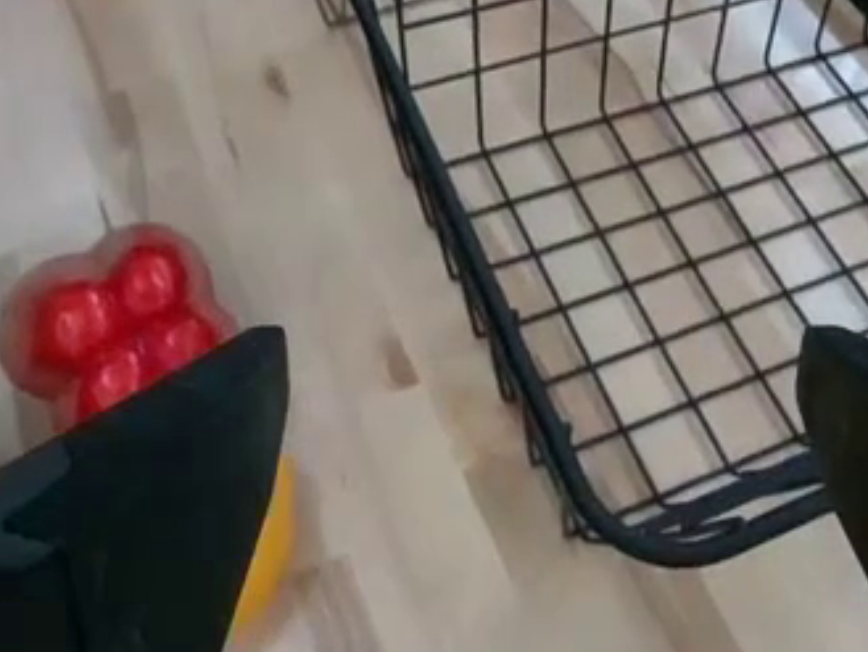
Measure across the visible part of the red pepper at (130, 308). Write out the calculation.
Physical span ≈ 6.5 cm
Endpoints: (5, 371), (206, 271)
Span in the image = √((206 - 5)² + (371 - 271)²) = 225 px
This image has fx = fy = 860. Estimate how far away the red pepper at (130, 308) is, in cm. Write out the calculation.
Depth = focal length × physical span / span in the image = 860 × 6.5 / 225 = 24.8 cm
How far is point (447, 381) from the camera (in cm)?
30.7
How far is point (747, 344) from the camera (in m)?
0.322
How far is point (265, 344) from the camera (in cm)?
9.9
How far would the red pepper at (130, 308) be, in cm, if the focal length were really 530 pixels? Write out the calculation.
Depth = focal length × physical span / span in the image = 530 × 6.5 / 225 = 15.3 cm
